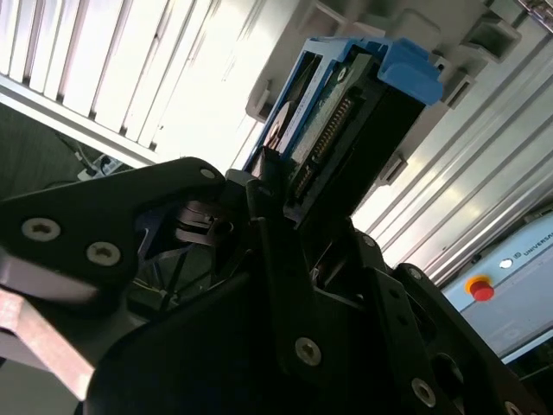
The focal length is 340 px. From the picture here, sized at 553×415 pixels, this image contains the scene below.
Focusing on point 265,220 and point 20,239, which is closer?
point 20,239

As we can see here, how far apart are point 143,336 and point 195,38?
38.2 centimetres

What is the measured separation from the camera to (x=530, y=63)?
376 mm

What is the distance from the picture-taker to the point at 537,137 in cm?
42.1

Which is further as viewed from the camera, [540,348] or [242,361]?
[540,348]

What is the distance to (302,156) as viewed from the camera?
0.129 meters

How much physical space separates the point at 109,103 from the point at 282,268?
0.414 m

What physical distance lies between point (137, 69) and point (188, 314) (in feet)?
1.303

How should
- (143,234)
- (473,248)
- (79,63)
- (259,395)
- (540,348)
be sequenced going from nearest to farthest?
(259,395) < (143,234) < (79,63) < (473,248) < (540,348)

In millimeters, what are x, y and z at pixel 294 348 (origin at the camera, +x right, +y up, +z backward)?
(4, -27, -64)

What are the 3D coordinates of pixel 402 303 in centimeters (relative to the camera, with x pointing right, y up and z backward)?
(3.4, -2.6, -9.1)

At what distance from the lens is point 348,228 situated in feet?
0.419

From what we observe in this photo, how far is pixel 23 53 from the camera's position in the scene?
0.387 meters

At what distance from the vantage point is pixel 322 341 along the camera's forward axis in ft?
0.227

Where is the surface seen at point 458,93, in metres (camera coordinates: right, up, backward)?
(0.200, 0.122, -0.370)

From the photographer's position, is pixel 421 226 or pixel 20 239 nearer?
pixel 20 239

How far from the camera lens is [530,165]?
44.1 cm

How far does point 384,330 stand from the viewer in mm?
80

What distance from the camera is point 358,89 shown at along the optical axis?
0.108 meters

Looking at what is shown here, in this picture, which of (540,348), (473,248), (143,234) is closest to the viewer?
(143,234)

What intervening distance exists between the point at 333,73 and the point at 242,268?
88mm

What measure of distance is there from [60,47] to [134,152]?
140mm

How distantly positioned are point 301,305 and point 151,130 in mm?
409
